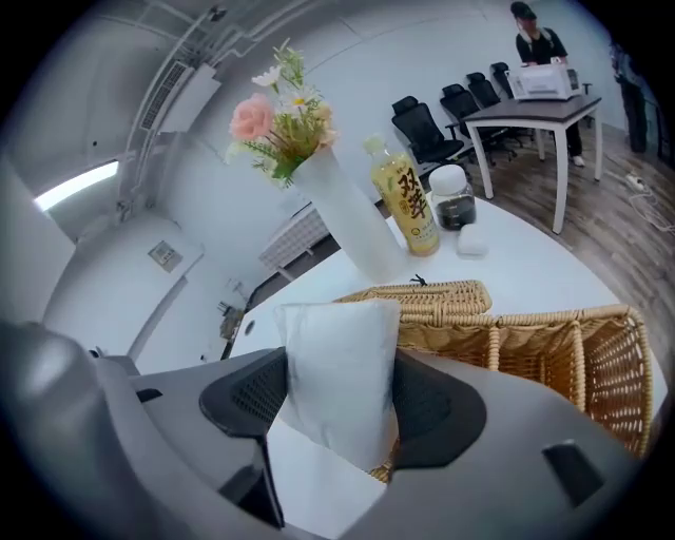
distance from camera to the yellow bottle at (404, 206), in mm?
about 198 mm
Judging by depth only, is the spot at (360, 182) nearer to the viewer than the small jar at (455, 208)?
nope
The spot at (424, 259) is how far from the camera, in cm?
about 25.2 cm
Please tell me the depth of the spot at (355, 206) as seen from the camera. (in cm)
about 20.1 cm
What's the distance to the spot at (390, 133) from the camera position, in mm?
about 1633 mm
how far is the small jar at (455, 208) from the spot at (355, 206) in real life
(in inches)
about 6.5 in
